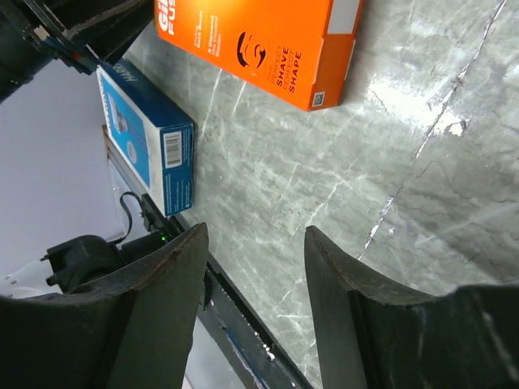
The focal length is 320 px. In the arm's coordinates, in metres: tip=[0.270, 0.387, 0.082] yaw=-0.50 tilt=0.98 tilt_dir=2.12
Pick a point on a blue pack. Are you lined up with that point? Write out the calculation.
Blue pack: pixel (150, 130)
Going straight down, the gripper lands at: (347, 194)
Gap right in the picture ≈ -0.202 m
Gap up in the picture ≈ 0.005 m
Picture right, in the arm's axes = (cos(yaw), sin(yaw)) = (cos(-0.50), sin(-0.50)) = (0.878, -0.479)
Picture up, in the arm's axes = (-sin(yaw), cos(yaw)) = (0.479, 0.878)
Move = gap right · picture right + gap up · picture up = -0.202 · (0.878, -0.479) + 0.005 · (0.479, 0.878) = (-0.175, 0.101) m
New position = tip + move = (0.270, 0.387) + (-0.175, 0.101) = (0.095, 0.488) m
Distance to move = √((-0.175)² + 0.101²) = 0.202 m
Lined up (within 0.02 m)? 0.202 ≥ 0.02, so no
